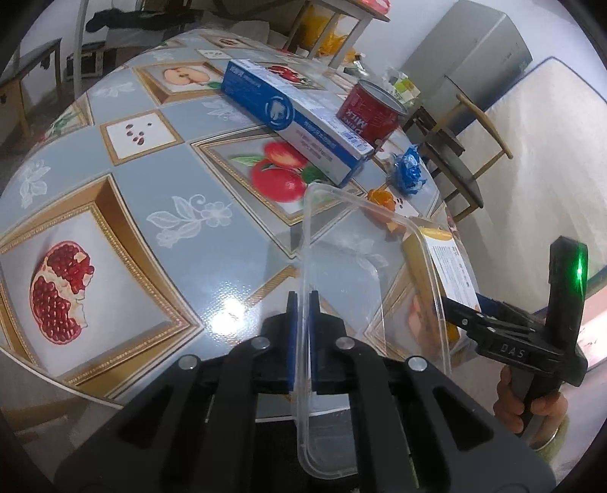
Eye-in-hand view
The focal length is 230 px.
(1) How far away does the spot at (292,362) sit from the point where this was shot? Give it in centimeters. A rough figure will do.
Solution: The depth is 7 centimeters.
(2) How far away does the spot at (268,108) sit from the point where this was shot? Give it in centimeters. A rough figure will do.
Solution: The depth is 22 centimeters.
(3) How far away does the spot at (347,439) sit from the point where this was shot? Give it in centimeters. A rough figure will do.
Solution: The depth is 11 centimeters.
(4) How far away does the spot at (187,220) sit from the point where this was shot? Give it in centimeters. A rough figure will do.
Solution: The depth is 14 centimeters.
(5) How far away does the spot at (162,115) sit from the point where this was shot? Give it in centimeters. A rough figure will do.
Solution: The depth is 17 centimeters.
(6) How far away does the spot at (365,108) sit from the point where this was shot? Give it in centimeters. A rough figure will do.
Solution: The depth is 20 centimeters.
